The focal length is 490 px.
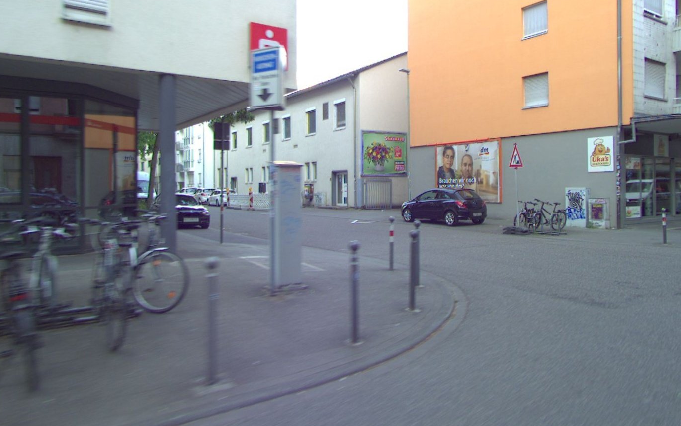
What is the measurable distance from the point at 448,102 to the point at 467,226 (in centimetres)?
751

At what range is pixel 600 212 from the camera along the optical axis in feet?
59.2

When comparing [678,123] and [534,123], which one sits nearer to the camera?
[678,123]

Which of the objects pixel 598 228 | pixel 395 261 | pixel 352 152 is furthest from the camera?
pixel 352 152

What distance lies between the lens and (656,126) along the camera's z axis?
18493 mm

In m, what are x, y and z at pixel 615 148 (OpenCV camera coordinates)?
(9.65, -2.21, 17.77)

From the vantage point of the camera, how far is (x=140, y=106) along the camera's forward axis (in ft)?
39.2

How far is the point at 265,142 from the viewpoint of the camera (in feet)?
144

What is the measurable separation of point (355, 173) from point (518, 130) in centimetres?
1287

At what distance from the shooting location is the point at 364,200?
104 ft

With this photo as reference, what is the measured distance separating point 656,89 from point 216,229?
668 inches

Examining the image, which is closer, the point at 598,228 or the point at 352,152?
the point at 598,228

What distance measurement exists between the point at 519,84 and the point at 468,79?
276cm

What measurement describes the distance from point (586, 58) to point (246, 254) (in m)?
15.2

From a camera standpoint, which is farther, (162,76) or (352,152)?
(352,152)

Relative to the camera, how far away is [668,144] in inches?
767

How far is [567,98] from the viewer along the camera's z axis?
19.0m

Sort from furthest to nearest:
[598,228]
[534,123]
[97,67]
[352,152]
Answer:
[352,152]
[534,123]
[598,228]
[97,67]

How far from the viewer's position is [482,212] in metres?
19.3

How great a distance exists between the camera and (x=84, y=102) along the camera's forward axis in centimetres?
1121

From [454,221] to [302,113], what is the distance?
21247mm

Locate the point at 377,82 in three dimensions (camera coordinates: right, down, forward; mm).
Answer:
(2385, -8175, 31974)

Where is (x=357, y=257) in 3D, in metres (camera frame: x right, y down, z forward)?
(0.34, 0.90, 10.48)
